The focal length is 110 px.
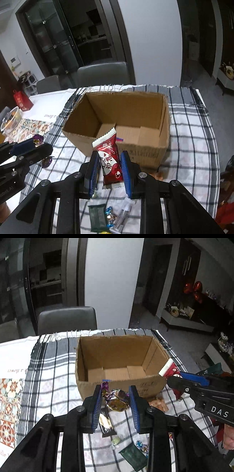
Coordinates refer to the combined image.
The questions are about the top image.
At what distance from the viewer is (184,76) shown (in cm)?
141.9

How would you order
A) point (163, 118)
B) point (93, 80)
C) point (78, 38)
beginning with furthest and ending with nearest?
1. point (78, 38)
2. point (93, 80)
3. point (163, 118)

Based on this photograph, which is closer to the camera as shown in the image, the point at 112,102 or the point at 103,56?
the point at 112,102

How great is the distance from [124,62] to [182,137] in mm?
489

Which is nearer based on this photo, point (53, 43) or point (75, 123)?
point (75, 123)

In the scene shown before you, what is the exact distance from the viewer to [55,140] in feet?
1.384

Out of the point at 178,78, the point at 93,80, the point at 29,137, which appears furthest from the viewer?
the point at 178,78

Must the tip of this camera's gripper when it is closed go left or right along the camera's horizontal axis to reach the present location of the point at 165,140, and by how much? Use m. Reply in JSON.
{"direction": "right", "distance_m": 0.103}

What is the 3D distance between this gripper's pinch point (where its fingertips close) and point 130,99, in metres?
0.199

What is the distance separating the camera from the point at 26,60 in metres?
1.357

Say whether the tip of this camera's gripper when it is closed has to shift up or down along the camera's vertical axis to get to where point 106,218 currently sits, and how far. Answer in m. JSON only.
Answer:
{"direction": "down", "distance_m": 0.215}

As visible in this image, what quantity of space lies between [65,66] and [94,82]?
50.89 inches

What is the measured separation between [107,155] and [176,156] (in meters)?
0.270

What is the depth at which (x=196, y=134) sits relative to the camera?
316 millimetres

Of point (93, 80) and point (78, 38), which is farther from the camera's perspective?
point (78, 38)

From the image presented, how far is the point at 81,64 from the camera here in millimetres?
1475

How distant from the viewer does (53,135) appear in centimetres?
44.8

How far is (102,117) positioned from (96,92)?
10.7cm

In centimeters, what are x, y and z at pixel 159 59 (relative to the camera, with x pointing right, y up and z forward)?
(48.7, 65.5, 109.0)

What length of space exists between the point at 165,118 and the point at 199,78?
2.404m

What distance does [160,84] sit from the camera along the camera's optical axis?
1.329m

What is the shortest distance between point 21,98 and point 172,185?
1.005 metres

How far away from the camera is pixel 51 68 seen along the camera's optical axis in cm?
162.2

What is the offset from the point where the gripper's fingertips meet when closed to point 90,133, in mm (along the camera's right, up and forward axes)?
(-82, -12, 241)

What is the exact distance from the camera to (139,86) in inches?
21.86

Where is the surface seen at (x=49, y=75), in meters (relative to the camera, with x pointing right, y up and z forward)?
(-1.246, 0.811, 1.697)

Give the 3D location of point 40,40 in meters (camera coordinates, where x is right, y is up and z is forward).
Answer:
(-1.210, 1.298, 1.170)
